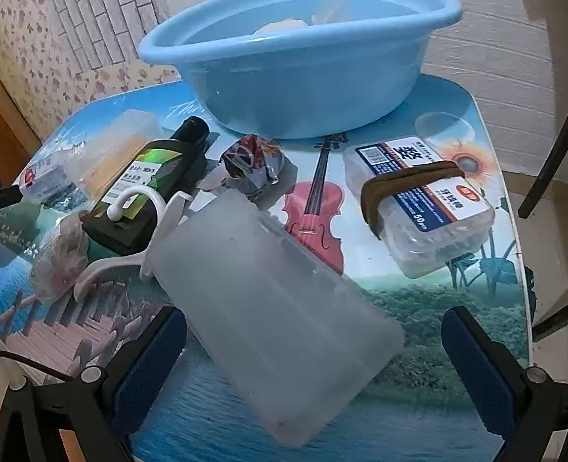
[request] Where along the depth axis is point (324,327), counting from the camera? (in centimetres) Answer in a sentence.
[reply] Its depth is about 10.7 centimetres.
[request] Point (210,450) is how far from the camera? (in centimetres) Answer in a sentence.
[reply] Point (210,450) sits about 10.7 centimetres away.
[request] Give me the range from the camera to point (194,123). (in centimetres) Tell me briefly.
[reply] Approximately 22.1 centimetres.
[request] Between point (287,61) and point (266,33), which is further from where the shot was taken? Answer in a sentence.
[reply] It's point (287,61).
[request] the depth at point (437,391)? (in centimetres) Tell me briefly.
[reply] Close to 10.5 centimetres.
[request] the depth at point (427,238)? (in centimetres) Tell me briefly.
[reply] Estimated at 11.4 centimetres.
